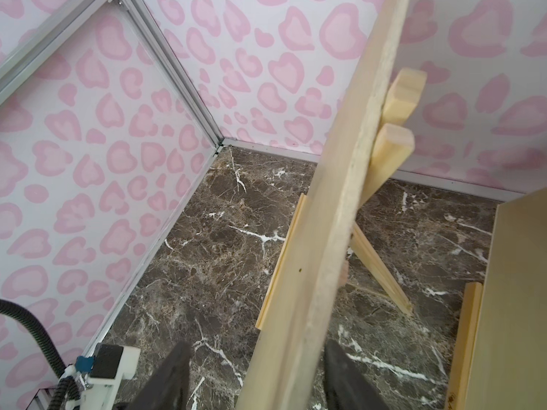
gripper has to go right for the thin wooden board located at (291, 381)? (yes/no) yes
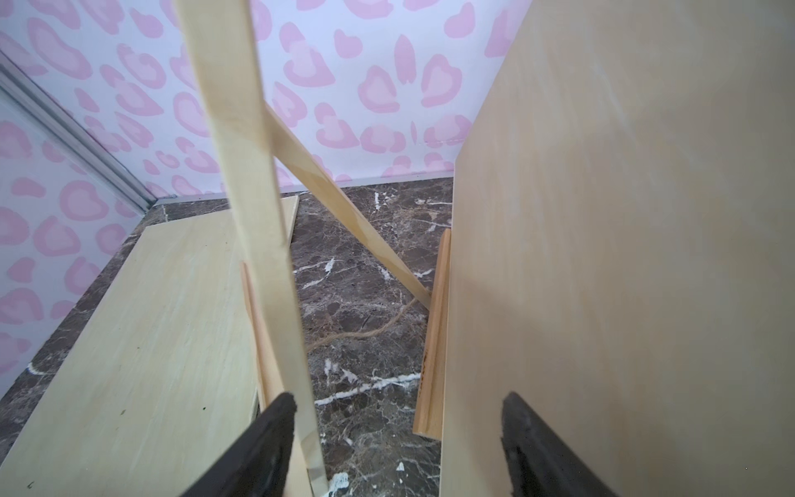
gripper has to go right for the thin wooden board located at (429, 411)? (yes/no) yes
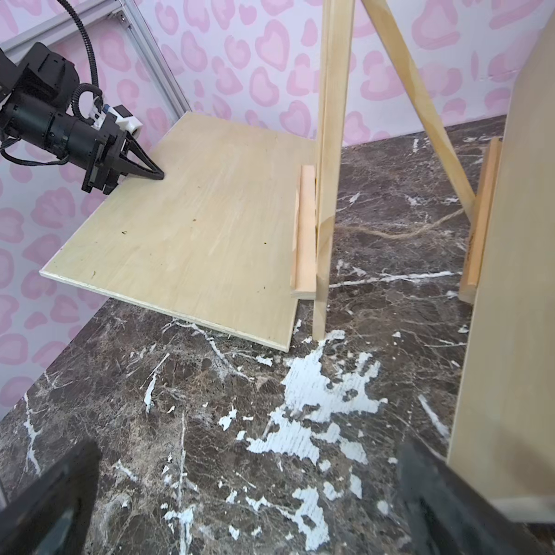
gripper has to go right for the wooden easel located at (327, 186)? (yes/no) yes
